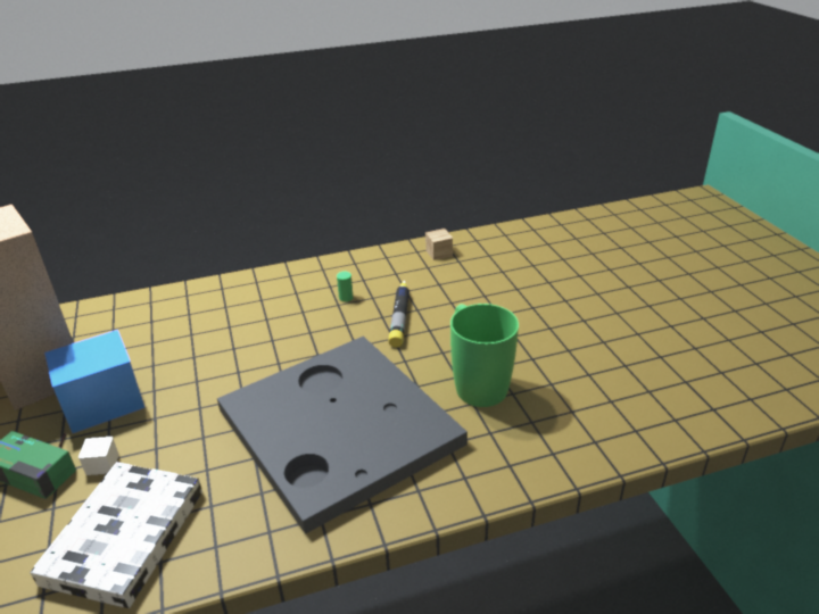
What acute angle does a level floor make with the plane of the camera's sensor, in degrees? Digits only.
55

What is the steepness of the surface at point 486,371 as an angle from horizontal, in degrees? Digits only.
87

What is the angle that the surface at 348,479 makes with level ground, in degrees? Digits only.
1

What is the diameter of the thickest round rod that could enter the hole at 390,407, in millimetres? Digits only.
15

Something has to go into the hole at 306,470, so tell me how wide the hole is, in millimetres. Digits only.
44

